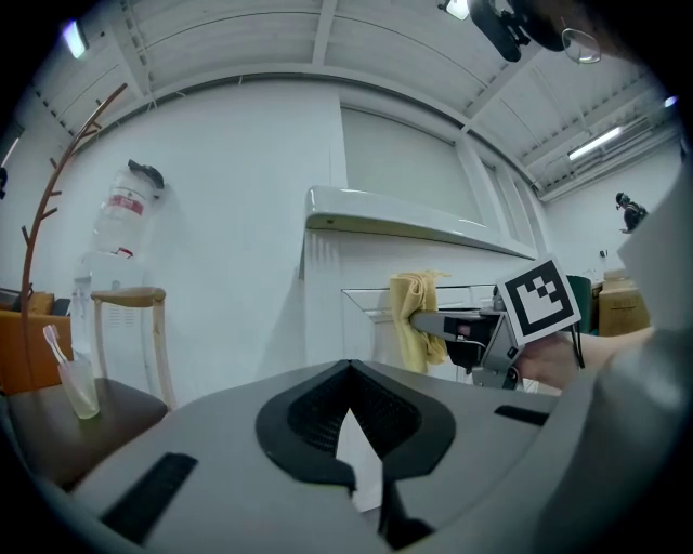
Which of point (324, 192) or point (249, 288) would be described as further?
point (249, 288)

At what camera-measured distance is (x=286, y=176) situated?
2.523ft

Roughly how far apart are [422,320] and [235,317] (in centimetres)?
69.1

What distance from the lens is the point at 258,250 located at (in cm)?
66.7

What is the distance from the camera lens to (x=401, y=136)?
1300mm

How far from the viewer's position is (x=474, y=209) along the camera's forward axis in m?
1.38

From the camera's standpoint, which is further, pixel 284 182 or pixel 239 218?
pixel 284 182

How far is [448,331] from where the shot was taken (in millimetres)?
167

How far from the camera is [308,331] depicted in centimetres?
20.6

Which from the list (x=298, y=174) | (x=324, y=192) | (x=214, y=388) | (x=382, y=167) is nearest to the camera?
(x=324, y=192)

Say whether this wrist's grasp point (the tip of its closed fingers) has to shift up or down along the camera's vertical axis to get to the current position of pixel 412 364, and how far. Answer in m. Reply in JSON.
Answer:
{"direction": "down", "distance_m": 0.078}

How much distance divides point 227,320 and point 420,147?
2.12 meters

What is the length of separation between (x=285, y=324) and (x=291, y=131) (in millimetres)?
1195

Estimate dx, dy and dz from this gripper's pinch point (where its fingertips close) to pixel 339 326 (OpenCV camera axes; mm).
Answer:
(-18, 13, 108)

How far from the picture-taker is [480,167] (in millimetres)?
1404

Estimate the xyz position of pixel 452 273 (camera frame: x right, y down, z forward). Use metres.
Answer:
(0.212, -0.009, 0.297)

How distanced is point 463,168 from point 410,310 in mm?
2343

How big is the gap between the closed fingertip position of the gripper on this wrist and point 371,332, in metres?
0.13

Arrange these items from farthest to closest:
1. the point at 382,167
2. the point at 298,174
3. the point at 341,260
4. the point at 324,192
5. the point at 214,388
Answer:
the point at 382,167
the point at 298,174
the point at 214,388
the point at 341,260
the point at 324,192

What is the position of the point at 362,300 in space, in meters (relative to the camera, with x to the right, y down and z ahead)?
(0.022, 0.033, 0.234)

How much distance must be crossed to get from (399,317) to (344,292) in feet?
0.29

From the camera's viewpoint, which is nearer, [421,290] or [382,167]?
[421,290]

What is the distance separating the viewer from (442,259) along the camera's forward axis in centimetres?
29.4

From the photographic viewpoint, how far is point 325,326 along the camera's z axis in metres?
0.21

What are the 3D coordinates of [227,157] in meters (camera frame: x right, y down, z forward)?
(-0.696, -0.707, 0.698)

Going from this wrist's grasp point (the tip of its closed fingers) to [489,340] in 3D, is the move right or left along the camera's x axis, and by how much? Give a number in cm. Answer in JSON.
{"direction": "right", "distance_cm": 14.5}
